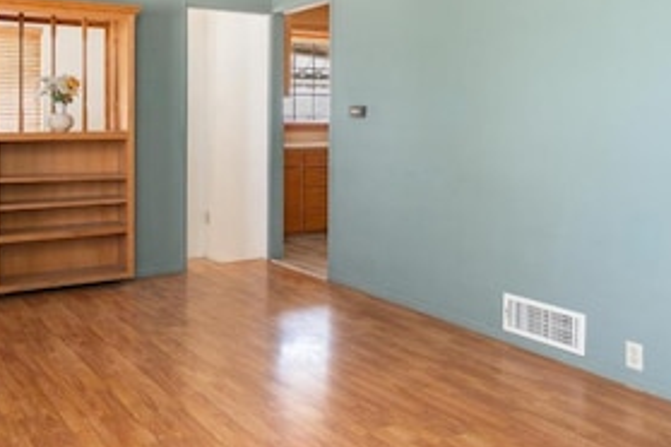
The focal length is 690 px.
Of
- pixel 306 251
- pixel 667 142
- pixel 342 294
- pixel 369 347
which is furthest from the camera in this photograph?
pixel 306 251

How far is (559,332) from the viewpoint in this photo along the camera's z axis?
3.70m

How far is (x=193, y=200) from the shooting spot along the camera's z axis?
18.8 ft

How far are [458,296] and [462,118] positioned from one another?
102 centimetres

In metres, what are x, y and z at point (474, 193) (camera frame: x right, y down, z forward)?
(0.75, -0.19, 4.03)

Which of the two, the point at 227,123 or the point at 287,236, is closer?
the point at 227,123

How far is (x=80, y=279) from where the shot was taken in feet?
15.2

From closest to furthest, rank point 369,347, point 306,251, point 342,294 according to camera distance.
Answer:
point 369,347 → point 342,294 → point 306,251

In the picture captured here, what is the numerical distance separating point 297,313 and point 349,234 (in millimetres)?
820

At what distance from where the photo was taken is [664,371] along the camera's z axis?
10.9ft

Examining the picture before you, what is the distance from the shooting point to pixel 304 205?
23.0 feet

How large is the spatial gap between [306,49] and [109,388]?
16.2 feet

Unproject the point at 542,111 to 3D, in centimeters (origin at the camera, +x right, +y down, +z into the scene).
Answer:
(102, -58, 363)

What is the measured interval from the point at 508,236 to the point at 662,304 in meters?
0.80

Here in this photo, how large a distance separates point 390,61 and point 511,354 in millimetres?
1894

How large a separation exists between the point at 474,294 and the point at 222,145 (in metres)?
2.59

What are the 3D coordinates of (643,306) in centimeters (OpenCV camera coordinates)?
(132, 33, 336)

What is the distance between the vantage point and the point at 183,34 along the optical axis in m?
4.99

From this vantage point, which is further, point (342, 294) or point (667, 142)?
point (342, 294)

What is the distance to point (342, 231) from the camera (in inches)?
197

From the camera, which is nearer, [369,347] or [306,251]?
[369,347]

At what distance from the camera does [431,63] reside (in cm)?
420

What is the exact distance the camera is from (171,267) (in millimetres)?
5210
